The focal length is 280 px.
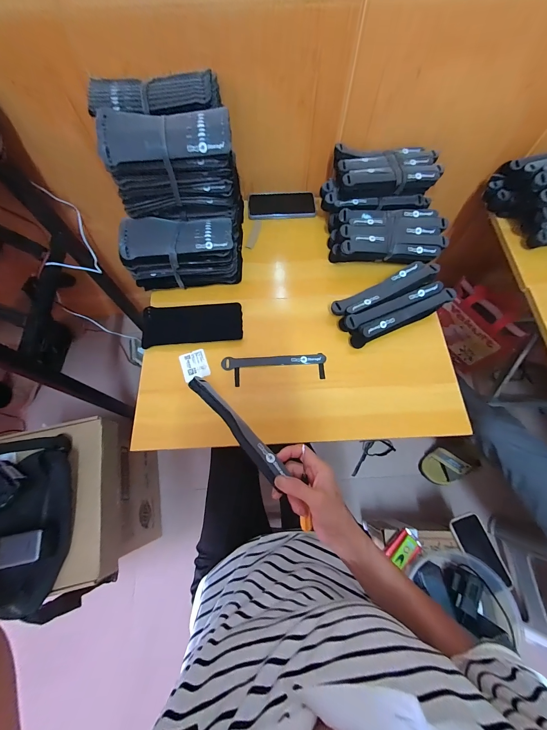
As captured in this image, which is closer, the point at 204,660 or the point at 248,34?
the point at 204,660

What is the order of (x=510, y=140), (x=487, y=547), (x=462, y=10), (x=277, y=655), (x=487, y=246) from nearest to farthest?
1. (x=277, y=655)
2. (x=462, y=10)
3. (x=510, y=140)
4. (x=487, y=547)
5. (x=487, y=246)

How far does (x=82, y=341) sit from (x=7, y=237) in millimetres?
568

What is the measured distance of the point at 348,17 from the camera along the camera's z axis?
432 millimetres

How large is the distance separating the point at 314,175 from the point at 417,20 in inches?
10.63

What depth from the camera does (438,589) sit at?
0.63 metres

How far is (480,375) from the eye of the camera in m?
1.02

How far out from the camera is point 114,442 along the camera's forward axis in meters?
0.68

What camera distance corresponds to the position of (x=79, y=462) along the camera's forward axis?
23.68 inches

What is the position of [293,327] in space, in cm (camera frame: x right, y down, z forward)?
(4.3, -7.9, 58.5)

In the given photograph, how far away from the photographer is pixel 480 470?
88.3cm

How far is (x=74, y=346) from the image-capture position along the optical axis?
1044 mm

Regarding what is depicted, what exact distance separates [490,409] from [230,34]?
900 millimetres

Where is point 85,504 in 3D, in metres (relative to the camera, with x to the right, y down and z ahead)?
(-0.388, 0.288, 0.573)

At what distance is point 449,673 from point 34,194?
3.104ft

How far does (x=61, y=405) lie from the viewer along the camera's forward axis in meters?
1.16

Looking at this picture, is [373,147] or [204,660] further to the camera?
[373,147]

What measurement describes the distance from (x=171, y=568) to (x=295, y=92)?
122.1cm

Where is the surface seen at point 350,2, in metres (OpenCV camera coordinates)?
(0.116, -0.547, 0.419)

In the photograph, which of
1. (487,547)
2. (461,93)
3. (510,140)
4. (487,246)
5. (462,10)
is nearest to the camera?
(462,10)

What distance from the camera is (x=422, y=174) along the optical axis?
0.57 meters

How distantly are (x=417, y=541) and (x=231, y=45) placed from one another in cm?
110.1

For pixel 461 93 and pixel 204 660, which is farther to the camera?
pixel 461 93
